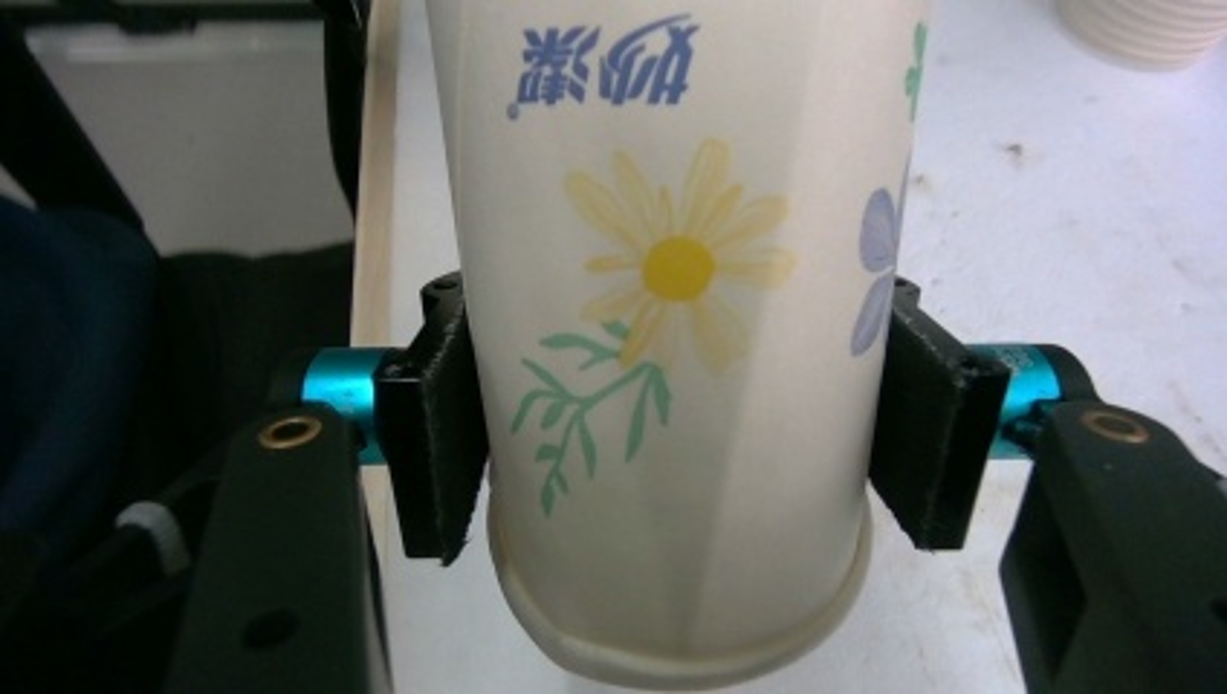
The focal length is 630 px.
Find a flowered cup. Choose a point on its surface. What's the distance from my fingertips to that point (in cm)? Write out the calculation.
Where the fingertips would meet: at (662, 383), depth ~ 11.2 cm
Flowered cup: at (678, 137), depth ~ 6.7 cm
Forward = object depth - fingertip depth = 6.7 - 11.2 = -4.5 cm
Right of the fingertips ~ -0.2 cm
Down from the fingertips ~ -2.9 cm
Straight-line distance = sqrt(forward**2 + right**2 + down**2) = sqrt((-4.5)**2 + (-0.2)**2 + (-2.9)**2) = 5.4 cm
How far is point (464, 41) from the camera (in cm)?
7.0
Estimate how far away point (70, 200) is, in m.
0.40
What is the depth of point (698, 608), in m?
0.09
